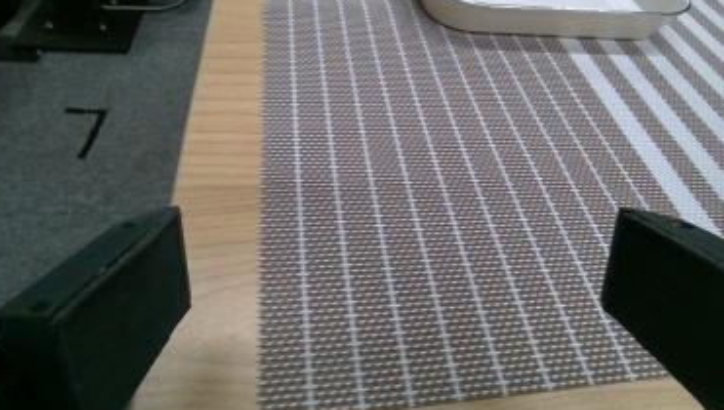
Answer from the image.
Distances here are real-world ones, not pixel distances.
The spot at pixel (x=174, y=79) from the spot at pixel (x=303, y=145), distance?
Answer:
113.4cm
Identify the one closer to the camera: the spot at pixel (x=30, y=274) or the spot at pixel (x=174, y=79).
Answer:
the spot at pixel (x=30, y=274)
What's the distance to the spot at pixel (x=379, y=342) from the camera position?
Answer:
11.8cm
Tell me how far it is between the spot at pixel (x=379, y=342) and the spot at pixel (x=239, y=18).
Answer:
16.6cm
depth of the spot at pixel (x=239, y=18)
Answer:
20.2cm
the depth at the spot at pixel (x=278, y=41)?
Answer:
19.4cm
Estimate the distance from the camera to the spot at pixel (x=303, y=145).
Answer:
15.8cm
